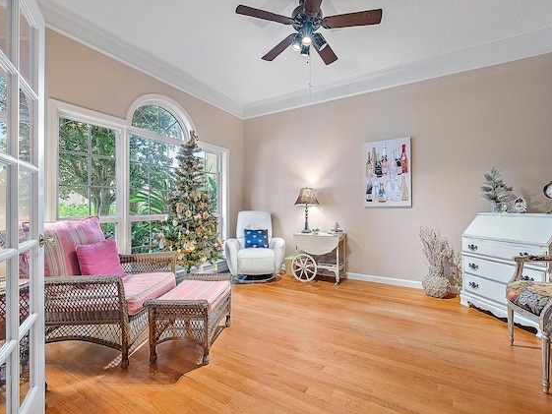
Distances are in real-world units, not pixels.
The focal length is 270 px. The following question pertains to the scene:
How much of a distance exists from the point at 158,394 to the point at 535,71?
4348 millimetres

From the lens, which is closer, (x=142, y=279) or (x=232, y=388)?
(x=232, y=388)

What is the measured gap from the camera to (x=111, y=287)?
1.79 metres

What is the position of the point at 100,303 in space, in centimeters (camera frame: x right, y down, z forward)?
(-114, 63, 179)

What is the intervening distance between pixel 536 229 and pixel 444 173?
1.14m

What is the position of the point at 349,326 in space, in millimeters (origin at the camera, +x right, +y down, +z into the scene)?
(658, 1064, 2320)

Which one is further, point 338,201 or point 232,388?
point 338,201

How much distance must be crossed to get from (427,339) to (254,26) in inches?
126

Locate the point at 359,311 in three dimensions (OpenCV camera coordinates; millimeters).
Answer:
(853, 1058, 2652)

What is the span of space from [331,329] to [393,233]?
1.75 m

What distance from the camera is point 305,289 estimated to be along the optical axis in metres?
3.39

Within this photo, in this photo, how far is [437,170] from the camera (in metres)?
3.17

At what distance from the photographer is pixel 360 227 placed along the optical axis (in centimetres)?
369

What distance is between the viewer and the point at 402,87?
11.0 ft

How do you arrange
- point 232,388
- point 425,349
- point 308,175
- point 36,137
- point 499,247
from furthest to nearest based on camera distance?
point 308,175 > point 499,247 > point 425,349 > point 232,388 > point 36,137

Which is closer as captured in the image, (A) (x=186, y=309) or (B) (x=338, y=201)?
(A) (x=186, y=309)

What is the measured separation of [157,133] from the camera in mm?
3418

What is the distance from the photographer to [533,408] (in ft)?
4.39

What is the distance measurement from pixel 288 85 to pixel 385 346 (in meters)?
3.43

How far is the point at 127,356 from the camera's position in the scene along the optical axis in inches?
71.8

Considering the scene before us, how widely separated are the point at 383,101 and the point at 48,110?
3616mm

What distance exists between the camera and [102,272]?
6.87ft

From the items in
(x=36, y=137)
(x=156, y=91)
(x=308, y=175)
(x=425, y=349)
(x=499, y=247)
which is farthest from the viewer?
(x=308, y=175)
